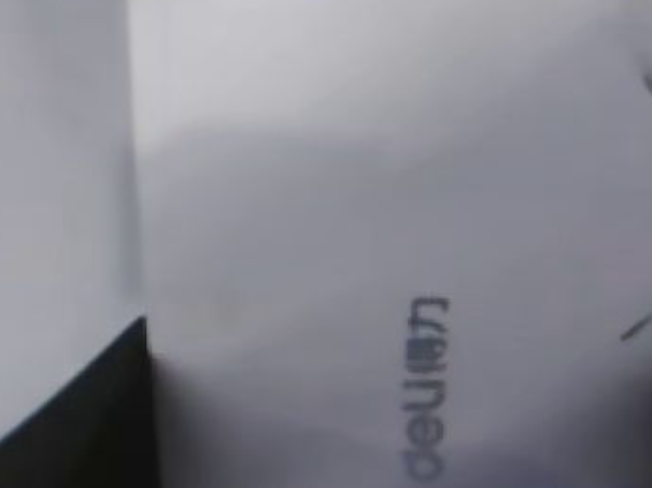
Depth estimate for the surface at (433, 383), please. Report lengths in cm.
10.0 cm.
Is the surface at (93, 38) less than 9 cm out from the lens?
No.
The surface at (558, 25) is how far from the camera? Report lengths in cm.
8.9 cm.
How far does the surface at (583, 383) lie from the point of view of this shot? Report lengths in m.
0.100 m.
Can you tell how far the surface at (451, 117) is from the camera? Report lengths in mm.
92 mm.
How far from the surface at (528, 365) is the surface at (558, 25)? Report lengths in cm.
3.6 cm.
